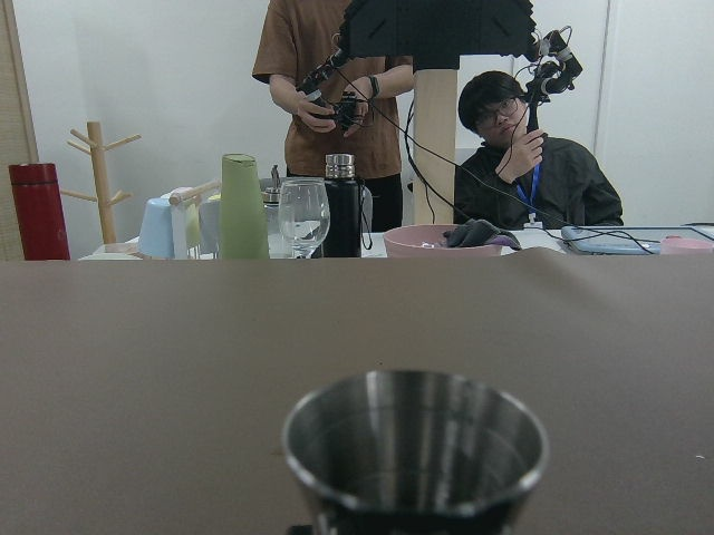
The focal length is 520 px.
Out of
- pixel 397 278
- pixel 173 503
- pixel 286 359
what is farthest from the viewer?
pixel 397 278

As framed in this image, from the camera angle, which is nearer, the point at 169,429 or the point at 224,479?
the point at 224,479

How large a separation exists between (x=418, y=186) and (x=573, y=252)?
383 millimetres

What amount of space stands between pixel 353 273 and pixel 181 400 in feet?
1.01

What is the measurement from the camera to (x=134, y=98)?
2424 millimetres

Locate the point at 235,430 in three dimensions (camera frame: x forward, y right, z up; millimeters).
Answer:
(302, -71, -93)

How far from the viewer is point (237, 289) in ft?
1.85

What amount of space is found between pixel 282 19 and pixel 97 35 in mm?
1298

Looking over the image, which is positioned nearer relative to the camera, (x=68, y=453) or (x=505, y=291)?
(x=68, y=453)

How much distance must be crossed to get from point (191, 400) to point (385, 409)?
0.18 metres

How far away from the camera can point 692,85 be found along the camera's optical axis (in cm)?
248.7

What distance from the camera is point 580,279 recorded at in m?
0.58

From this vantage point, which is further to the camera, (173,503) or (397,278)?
(397,278)

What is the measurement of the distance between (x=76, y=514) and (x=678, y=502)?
0.915 feet

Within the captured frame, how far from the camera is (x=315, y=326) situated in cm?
45.7

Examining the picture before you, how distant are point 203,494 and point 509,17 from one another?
120.0 centimetres

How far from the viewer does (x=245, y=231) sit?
733mm

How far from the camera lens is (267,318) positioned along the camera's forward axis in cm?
47.7

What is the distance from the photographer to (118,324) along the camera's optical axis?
46.7 centimetres

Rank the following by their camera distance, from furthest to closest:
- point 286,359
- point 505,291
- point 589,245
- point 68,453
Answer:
point 589,245 → point 505,291 → point 286,359 → point 68,453

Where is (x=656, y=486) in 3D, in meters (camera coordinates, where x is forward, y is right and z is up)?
(0.251, 0.145, -0.105)

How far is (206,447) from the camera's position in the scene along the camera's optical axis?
0.942 feet

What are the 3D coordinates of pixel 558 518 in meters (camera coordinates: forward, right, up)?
(0.232, 0.090, -0.111)
